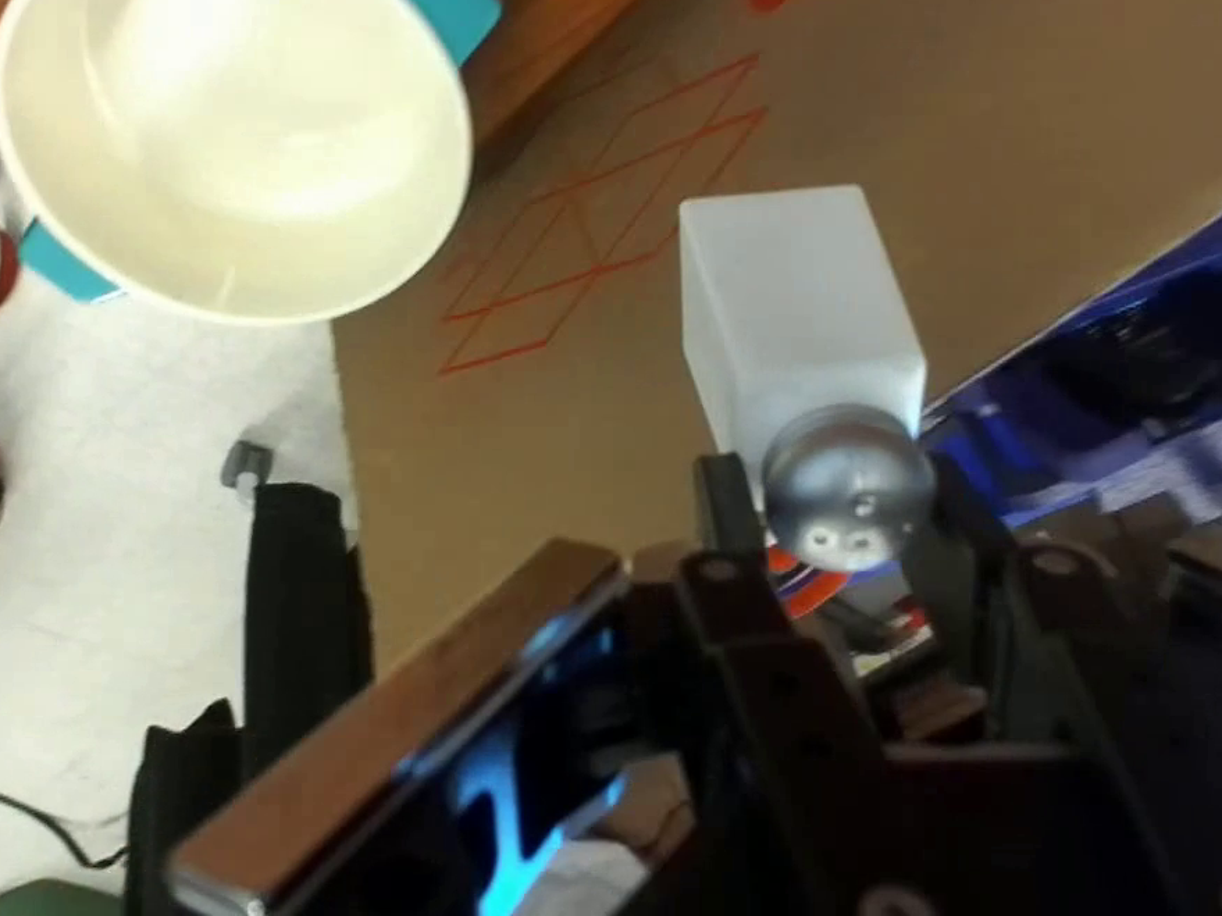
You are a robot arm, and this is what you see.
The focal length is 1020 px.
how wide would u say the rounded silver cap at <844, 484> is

2.5 cm

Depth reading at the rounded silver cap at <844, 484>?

14.8 cm

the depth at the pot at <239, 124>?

33.7 cm

